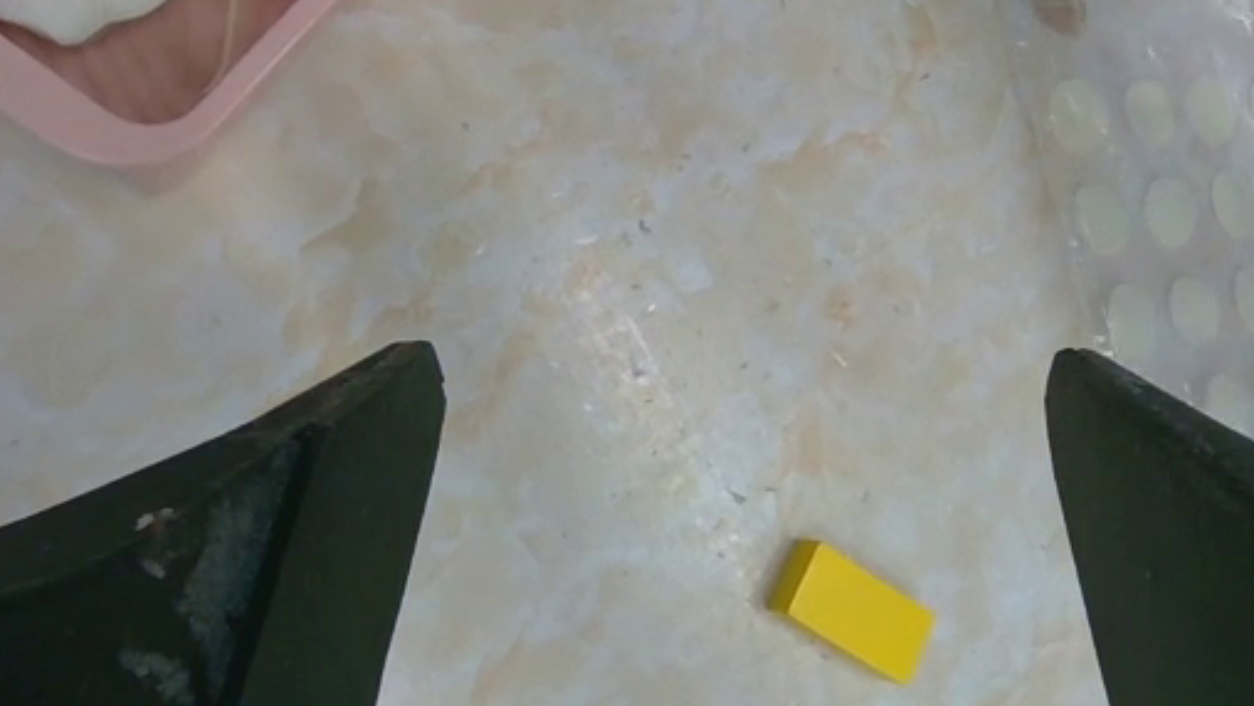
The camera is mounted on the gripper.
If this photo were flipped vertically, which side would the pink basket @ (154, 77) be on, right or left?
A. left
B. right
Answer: A
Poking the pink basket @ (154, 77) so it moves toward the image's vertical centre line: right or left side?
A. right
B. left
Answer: B
